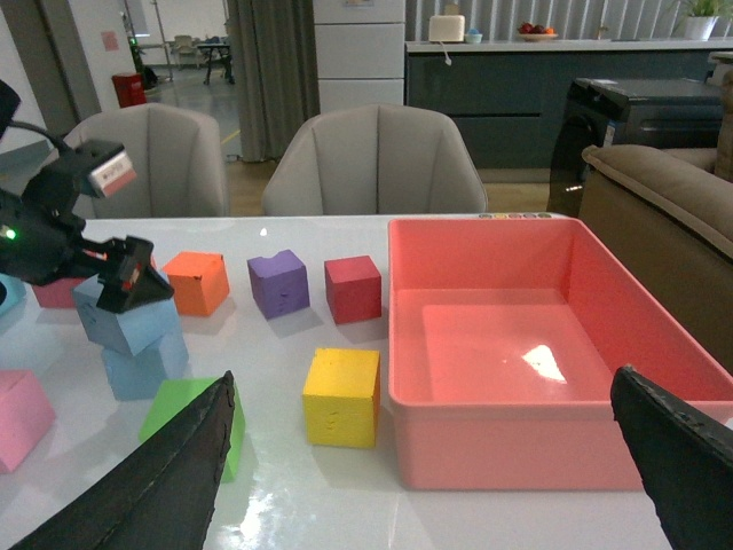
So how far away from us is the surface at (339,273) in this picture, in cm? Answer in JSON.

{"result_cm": 55.5}

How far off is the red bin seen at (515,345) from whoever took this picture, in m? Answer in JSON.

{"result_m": 0.523}

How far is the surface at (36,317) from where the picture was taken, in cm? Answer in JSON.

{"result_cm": 59.6}

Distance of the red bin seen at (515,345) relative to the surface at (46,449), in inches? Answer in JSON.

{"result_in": 19.0}

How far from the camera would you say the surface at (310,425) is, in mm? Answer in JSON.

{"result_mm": 395}

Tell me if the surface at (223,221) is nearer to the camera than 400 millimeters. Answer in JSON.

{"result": false}

